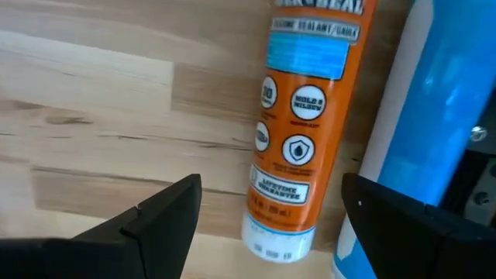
Operator: alignment move for the orange silicone sealant tube located at column 319, row 29?
Robot: 1.9 centimeters to the right and 6.3 centimeters up
